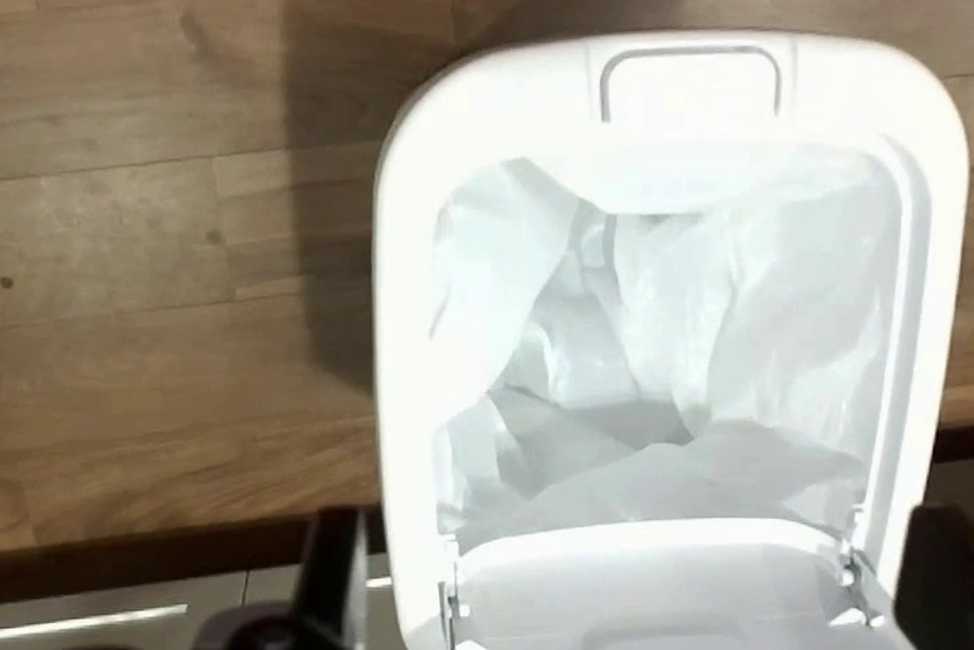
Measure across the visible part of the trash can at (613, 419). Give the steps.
Real span ≈ 31.7 cm
Endpoints: (379, 433), (939, 400)
Span in pixels = √((939 - 379)² + (433 - 400)²) = 561 px
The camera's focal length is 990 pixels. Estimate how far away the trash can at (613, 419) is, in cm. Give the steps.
Depth = focal length · real span / span in pixels = 990 · 31.7 / 561 = 55.9 cm
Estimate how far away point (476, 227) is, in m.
0.57
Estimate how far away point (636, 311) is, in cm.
79.4
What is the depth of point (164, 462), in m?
1.16
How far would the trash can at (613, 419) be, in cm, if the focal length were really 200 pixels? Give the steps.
Depth = focal length · real span / span in pixels = 200 · 31.7 / 561 = 11.3 cm
